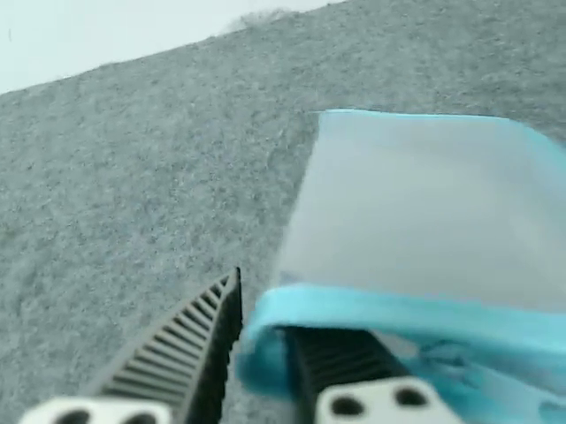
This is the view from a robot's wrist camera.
> Check whether the distance from the camera to the spot at pixel 88,93 is below 51 centimetres. True or false?
true
> Please estimate how far the spot at pixel 370,332 lies from the spot at pixel 535,111. In centimeters, please.
It's about 25.3 centimetres.
> Compared with the spot at pixel 535,111, is the spot at pixel 187,375 closer to the camera? True or false?
true
> Can you measure the spot at pixel 299,174 to the spot at pixel 96,341 in centimeters?
Straight line: 15.8 centimetres.
